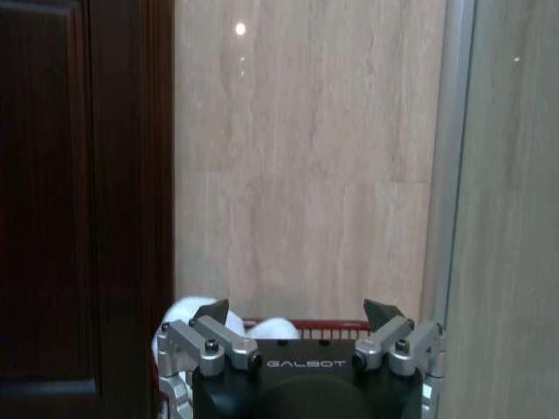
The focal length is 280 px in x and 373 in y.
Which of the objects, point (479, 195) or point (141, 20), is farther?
point (479, 195)

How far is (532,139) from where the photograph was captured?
1.943 feet

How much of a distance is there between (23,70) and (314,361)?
2.398ft

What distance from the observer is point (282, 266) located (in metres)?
0.551

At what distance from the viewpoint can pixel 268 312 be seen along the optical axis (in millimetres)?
556

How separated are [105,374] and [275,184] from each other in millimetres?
506

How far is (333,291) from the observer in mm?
568

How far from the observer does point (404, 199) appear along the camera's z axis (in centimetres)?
57.0

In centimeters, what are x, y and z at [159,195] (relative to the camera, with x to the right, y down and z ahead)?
(-21.9, -2.5, 49.5)

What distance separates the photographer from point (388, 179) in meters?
0.562

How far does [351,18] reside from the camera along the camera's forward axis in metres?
0.526

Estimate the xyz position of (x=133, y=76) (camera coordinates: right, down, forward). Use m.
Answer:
(-0.311, -0.214, 0.577)

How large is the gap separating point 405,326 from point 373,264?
440mm

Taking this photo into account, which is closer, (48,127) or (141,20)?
(141,20)

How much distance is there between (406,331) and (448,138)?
1.591 feet

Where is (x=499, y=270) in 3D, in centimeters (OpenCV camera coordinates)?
(47.1, 9.1, 61.2)

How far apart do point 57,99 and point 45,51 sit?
0.232 ft

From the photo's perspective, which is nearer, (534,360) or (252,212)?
(252,212)

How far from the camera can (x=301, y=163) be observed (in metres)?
0.538

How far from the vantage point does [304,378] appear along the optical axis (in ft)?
0.397

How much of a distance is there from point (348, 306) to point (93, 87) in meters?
0.622
